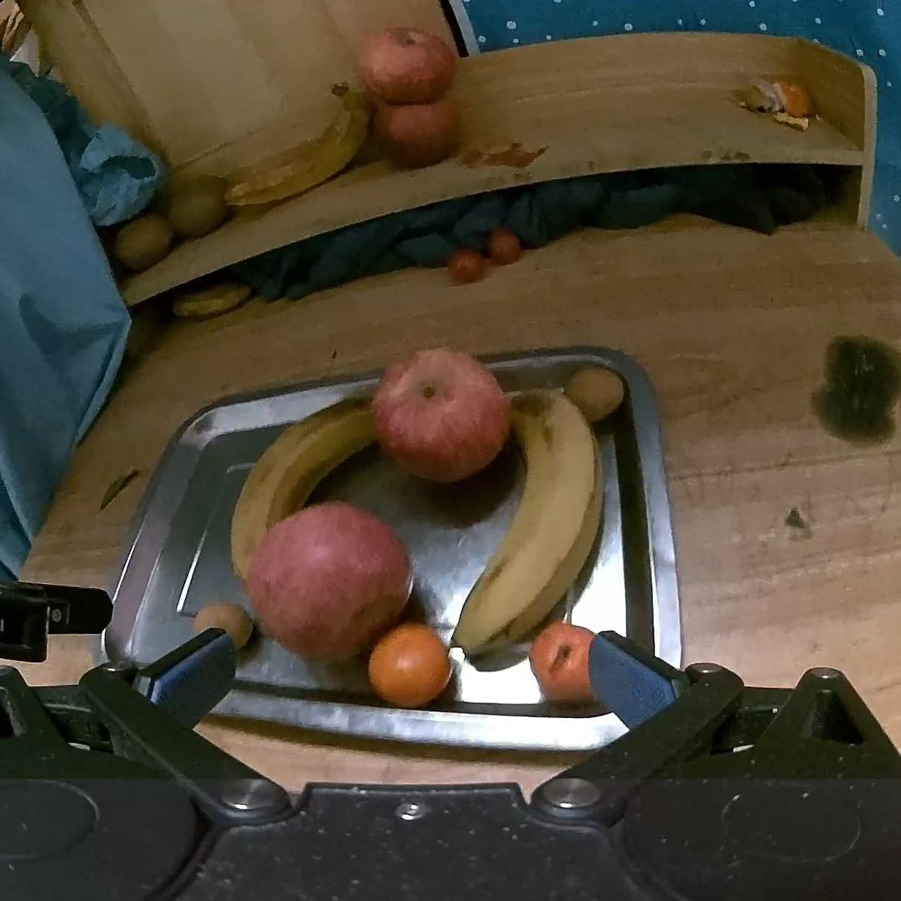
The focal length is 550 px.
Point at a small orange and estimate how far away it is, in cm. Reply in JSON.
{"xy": [407, 662], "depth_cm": 20.3}
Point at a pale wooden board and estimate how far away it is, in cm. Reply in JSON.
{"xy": [607, 104], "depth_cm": 33.8}
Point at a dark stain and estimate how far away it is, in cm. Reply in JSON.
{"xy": [866, 375], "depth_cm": 22.1}
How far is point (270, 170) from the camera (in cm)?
39.0
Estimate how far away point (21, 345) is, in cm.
36.3
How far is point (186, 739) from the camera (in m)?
0.065
